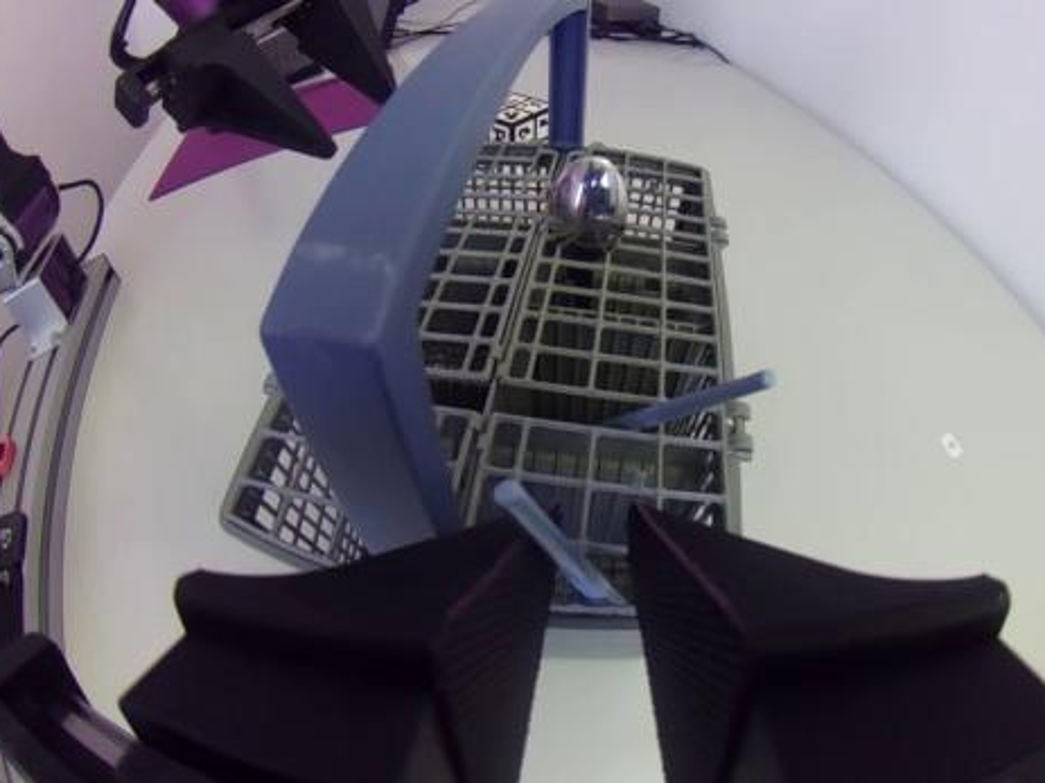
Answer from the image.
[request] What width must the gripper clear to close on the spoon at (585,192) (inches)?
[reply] 1.2 in
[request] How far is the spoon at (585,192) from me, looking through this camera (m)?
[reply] 0.182 m
